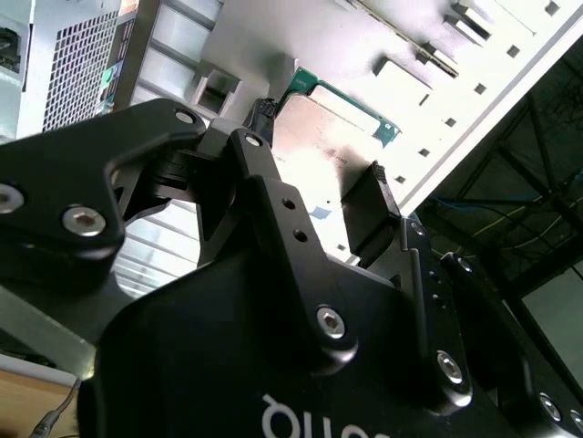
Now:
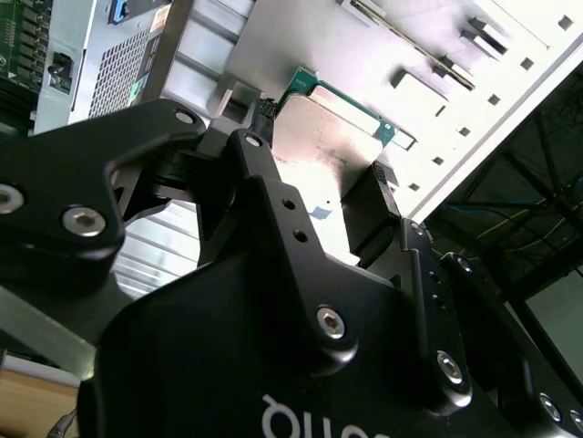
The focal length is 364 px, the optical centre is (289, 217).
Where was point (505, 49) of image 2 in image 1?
[488, 34]
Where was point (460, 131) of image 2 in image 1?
[446, 122]
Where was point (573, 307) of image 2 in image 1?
[569, 304]
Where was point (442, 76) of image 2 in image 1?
[424, 62]
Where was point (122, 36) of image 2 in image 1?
[81, 16]
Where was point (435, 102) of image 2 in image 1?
[419, 91]
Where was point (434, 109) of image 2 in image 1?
[417, 98]
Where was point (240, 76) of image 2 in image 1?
[217, 64]
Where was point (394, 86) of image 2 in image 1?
[376, 73]
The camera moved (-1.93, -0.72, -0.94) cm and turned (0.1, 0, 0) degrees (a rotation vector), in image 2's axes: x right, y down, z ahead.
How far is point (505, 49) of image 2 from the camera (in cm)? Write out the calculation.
In image 1: (488, 34)
Lens distortion: small
Without the rotation = (488, 34) rotated by (-0.1, 0, 0) degrees = (488, 35)
Shift in x = 488 − 505 = -17 px
Pixels from centre = 488 − 289 = 199 px
Depth = (focal length × move right − pixels from centre × move ahead) ÷ shift = (364 × (-1.93) − 199 × (-0.94)) ÷ (-17) = (-702.52 − (-187.06)) ÷ (-17) = -515.46 ÷ (-17) = 30.3 cm
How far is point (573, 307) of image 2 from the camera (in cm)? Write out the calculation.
In image 1: (569, 304)
Lens distortion: small
Without the rotation = (569, 304) rotated by (-0.1, 0, 0) degrees = (569, 305)
Shift in x = 569 − 573 = -4 px, too small to triangulate
Estimated depth ≈ 117.2 cm
